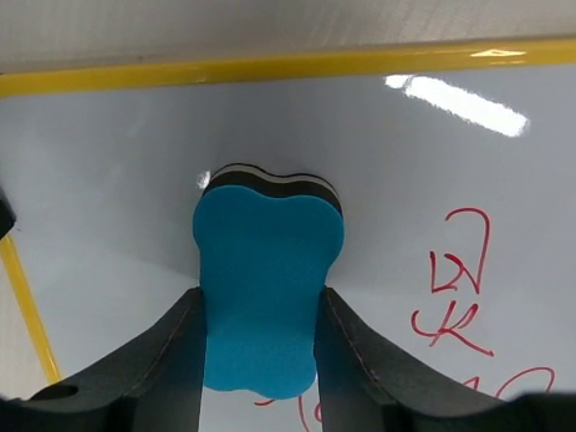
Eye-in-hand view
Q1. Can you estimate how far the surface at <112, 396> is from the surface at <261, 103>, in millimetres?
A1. I'd say 92 millimetres.

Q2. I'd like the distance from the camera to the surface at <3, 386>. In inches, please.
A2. I'd estimate 7.4 inches.

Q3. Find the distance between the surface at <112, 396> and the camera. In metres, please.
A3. Maybe 0.069 metres.

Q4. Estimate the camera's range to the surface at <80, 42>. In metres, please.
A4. Its depth is about 0.132 metres.

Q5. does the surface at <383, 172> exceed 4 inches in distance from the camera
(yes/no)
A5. yes

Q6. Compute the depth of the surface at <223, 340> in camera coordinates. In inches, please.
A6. Approximately 5.9 inches.

